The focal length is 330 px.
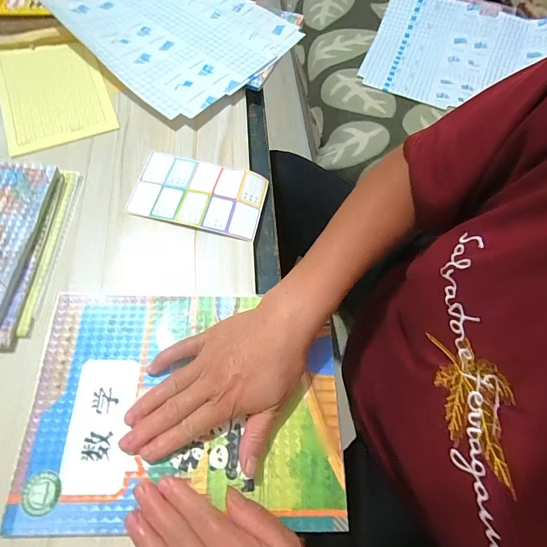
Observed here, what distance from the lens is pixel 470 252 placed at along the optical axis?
21.9 centimetres

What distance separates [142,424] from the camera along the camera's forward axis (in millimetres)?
271

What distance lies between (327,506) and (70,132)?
1.562 feet

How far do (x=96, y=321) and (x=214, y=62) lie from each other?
37.8cm

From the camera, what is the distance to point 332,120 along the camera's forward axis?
0.678 metres

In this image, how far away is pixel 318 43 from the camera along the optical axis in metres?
0.743

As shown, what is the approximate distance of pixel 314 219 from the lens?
0.561 m

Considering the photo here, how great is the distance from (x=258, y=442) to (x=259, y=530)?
0.054m

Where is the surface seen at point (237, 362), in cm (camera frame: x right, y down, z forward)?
(-2.9, 7.1, 27.2)

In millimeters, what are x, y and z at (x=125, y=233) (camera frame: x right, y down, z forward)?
(-161, -44, 351)

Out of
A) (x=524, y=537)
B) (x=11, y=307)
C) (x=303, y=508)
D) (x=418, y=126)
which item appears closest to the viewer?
(x=524, y=537)

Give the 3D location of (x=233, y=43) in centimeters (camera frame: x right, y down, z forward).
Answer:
(-5.8, -33.5, 45.6)

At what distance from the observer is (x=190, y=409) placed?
0.887ft

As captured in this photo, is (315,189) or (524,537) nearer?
(524,537)

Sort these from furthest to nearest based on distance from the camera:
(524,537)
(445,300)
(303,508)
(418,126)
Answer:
(418,126), (303,508), (445,300), (524,537)

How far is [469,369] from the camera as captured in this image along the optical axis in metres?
0.221

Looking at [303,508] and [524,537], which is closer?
[524,537]

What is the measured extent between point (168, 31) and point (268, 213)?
335mm

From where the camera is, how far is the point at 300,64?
81.3 centimetres

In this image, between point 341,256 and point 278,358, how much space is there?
100mm

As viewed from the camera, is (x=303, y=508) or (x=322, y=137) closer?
(x=303, y=508)

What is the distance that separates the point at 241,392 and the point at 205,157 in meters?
0.298

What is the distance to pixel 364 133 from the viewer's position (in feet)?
2.094
